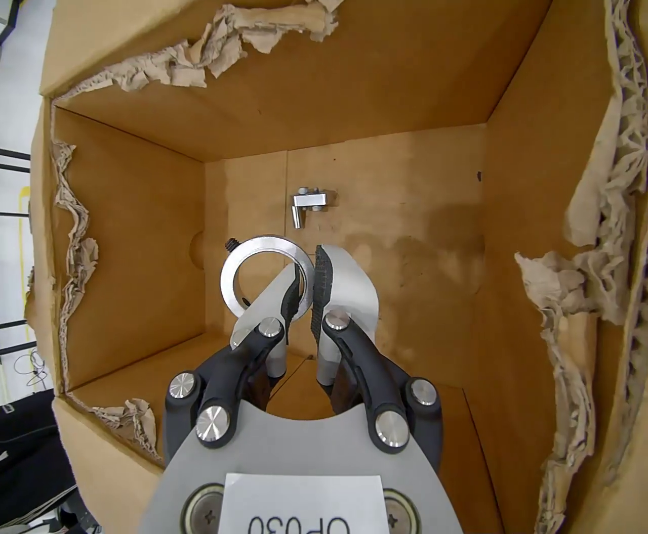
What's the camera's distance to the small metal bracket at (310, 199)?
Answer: roughly 22.3 centimetres
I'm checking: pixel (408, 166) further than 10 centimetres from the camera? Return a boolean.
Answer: true
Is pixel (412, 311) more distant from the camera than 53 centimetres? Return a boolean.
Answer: false
